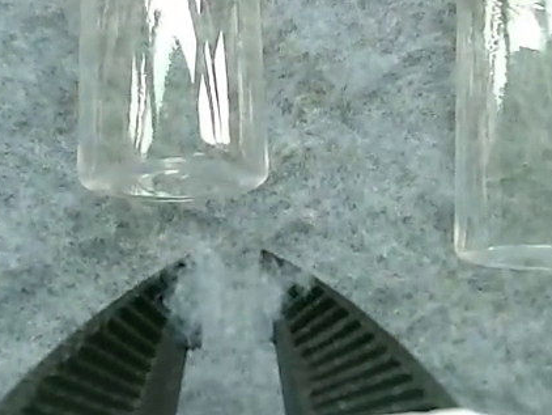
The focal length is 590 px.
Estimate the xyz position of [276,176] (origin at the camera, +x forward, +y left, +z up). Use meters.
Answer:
(0.154, 0.000, 0.008)

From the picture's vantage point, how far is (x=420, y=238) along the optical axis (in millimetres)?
156

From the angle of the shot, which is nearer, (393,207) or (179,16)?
(179,16)

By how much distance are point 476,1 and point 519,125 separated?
0.041m

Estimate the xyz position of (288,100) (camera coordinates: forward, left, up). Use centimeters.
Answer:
(15.8, -0.3, 2.9)

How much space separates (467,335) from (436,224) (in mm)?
29

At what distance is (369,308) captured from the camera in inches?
5.96

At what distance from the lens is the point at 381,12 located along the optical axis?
166 millimetres

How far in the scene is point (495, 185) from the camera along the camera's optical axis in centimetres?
14.9

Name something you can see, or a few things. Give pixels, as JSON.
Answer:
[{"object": "uncapped transparent bottle", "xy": [172, 41]}]

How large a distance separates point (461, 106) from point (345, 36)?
3.6 centimetres

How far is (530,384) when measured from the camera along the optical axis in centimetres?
15.4

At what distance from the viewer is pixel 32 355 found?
138 mm

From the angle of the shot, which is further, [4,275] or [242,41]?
[242,41]

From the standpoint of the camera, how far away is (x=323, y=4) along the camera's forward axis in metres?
0.164

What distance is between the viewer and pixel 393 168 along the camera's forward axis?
0.520 feet

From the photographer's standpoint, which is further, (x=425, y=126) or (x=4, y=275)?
(x=425, y=126)
